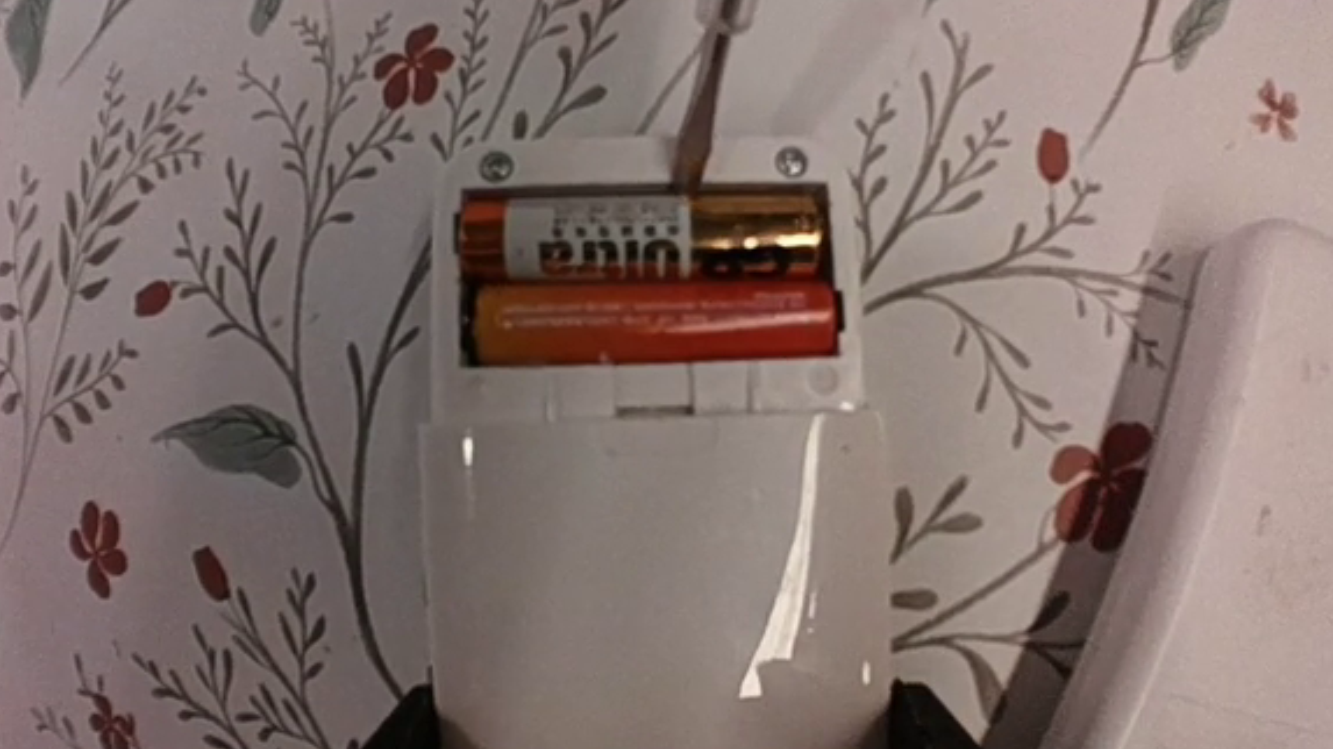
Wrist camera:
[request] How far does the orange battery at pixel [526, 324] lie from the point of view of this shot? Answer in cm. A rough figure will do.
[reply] 9
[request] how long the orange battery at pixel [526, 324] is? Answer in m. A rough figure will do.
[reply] 0.04
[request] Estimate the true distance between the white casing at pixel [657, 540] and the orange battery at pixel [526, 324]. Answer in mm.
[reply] 29
